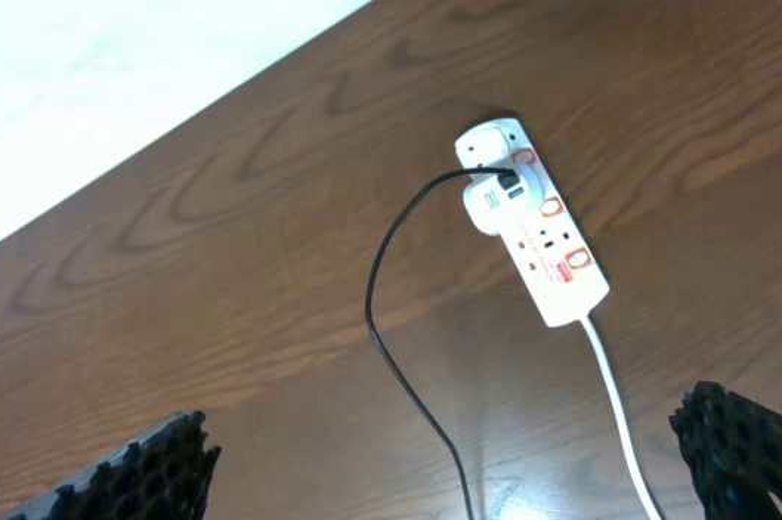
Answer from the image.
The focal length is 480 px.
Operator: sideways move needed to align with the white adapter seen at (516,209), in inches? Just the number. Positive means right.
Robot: 3.1
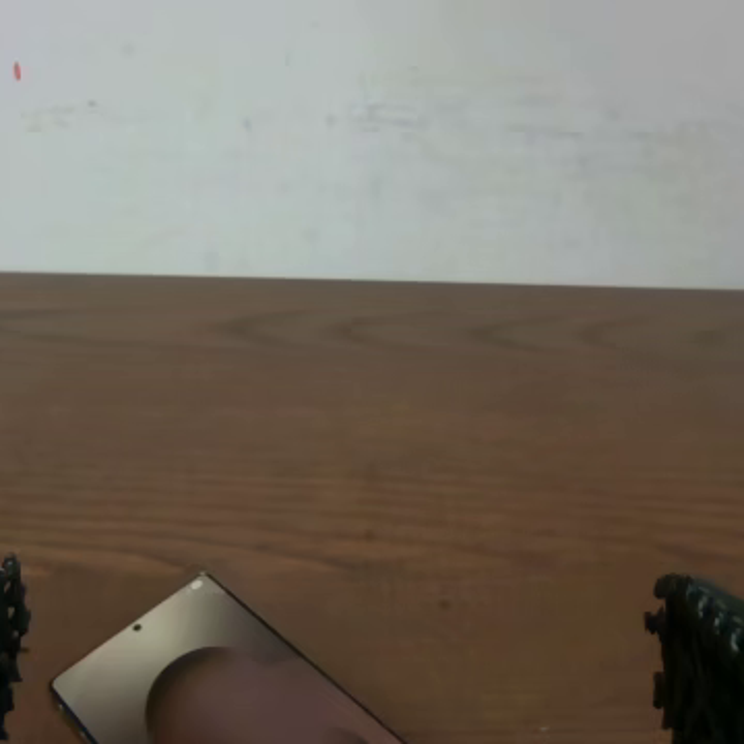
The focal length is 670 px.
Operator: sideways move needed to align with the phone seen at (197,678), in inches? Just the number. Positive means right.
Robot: -2.4
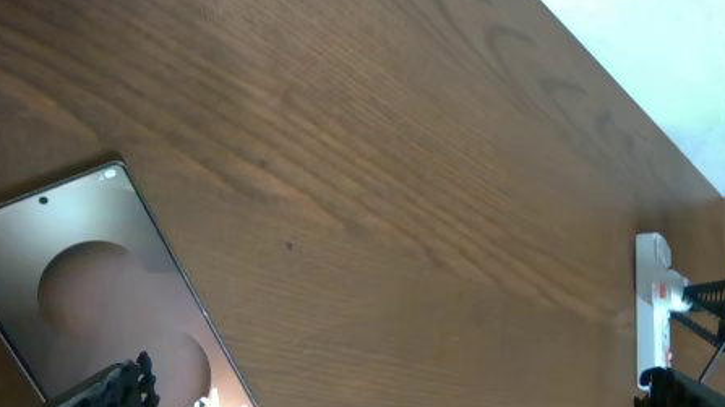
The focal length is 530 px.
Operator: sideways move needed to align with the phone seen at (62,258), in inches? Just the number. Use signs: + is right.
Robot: -6.1
